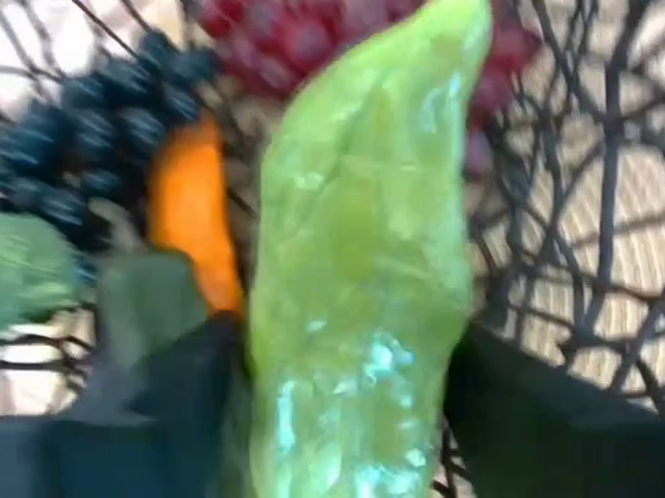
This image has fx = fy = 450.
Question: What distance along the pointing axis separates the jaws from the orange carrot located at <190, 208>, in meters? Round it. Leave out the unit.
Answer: 0.08

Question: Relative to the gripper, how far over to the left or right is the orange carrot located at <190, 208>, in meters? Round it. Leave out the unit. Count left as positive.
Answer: 0.05

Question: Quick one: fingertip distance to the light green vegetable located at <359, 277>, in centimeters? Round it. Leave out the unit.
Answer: 3

